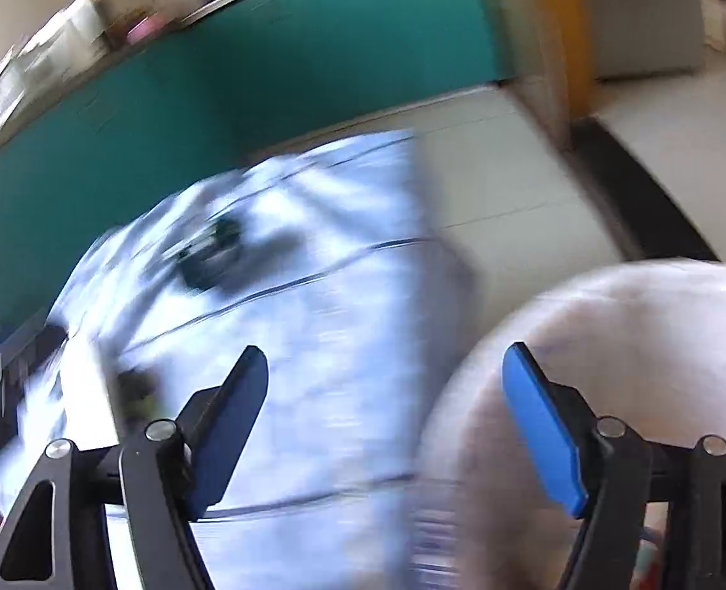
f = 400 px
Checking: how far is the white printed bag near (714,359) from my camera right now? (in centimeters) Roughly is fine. Around 20 centimeters.
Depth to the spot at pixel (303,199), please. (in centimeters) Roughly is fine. Somewhere near 37 centimeters.
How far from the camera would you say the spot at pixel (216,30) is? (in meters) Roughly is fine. About 1.34 meters from the camera.
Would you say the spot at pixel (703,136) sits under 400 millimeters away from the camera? no
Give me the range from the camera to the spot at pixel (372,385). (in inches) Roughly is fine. Approximately 9 inches.
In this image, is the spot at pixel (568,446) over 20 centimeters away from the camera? no
